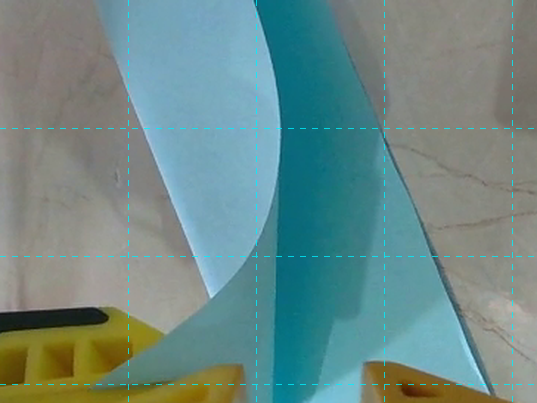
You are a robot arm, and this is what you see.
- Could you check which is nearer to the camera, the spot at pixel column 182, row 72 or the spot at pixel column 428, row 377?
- The spot at pixel column 428, row 377.
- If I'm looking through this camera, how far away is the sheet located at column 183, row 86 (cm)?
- 19.6 centimeters.
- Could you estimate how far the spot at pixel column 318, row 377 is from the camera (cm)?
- 18.0 centimeters.
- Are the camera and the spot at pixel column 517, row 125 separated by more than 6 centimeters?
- Yep.
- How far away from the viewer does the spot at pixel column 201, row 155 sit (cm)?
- 19.8 centimeters.
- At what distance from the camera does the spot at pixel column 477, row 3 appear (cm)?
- 11.3 centimeters.
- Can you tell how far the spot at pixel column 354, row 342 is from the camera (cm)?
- 16.4 centimeters.
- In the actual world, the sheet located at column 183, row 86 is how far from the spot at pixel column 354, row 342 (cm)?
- 10.0 centimeters.
